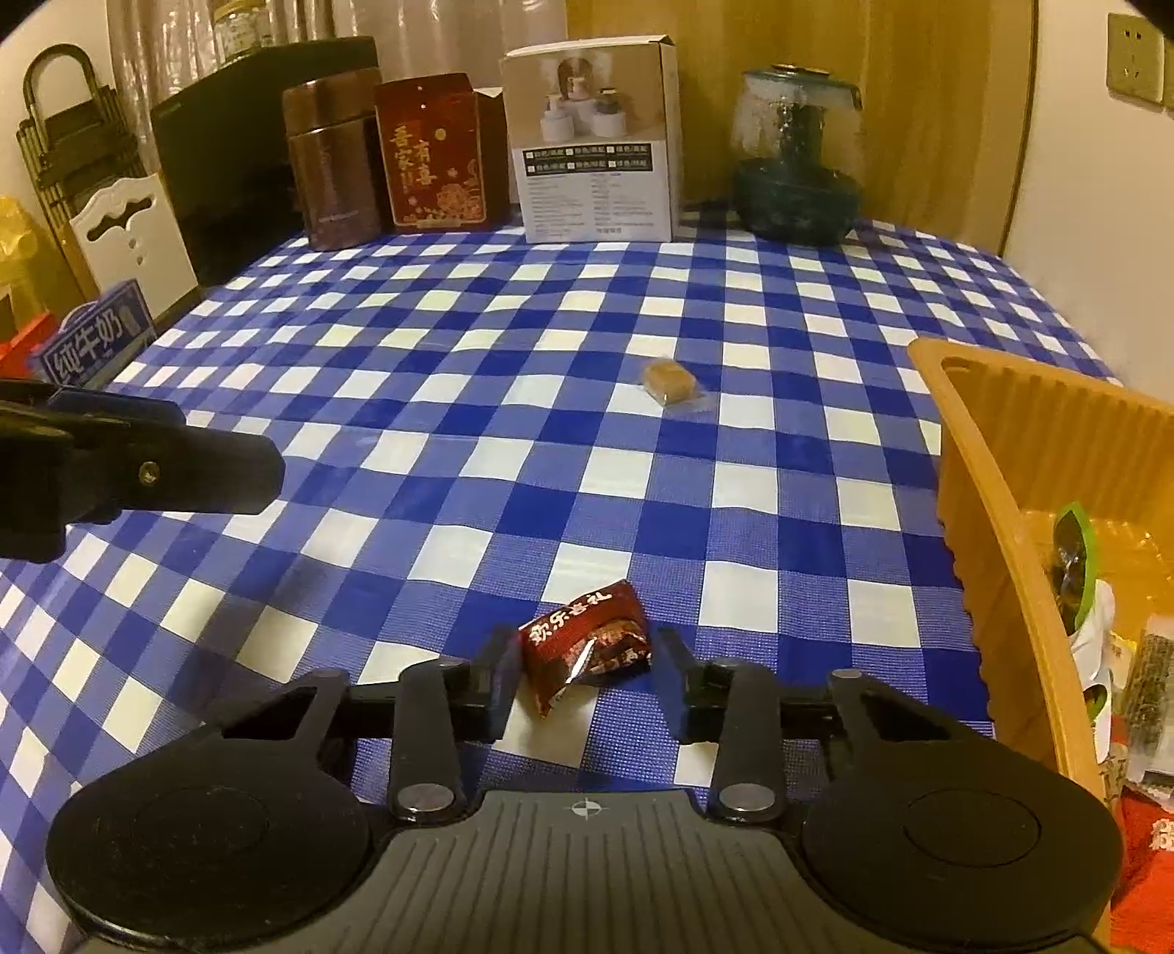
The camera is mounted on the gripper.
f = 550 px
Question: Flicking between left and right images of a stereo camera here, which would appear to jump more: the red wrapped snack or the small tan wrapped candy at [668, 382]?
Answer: the red wrapped snack

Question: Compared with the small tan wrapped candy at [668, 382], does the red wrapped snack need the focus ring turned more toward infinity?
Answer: no

